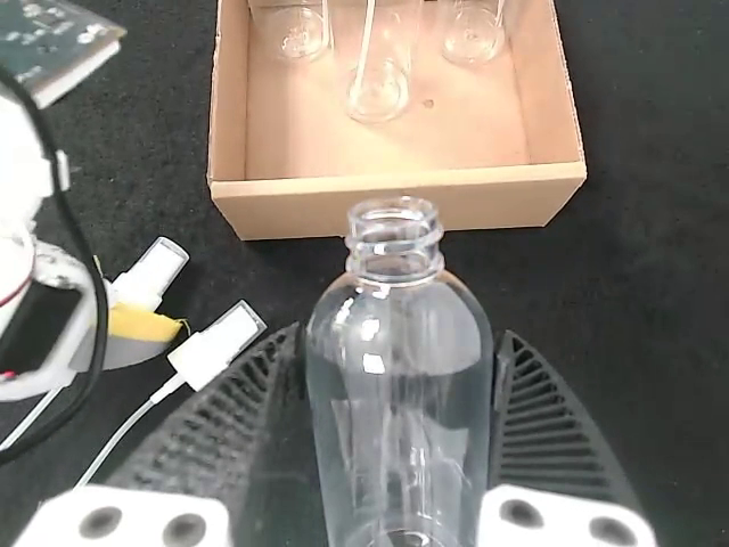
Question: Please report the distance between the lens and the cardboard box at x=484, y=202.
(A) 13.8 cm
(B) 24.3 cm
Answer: B

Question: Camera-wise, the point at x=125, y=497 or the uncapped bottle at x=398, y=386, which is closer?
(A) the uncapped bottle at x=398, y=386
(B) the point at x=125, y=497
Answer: B

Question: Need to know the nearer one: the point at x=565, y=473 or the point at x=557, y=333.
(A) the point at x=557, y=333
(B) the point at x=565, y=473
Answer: B

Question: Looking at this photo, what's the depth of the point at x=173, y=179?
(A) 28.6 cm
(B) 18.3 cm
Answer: A

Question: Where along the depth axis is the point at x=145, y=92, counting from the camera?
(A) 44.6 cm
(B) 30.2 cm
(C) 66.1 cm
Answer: B

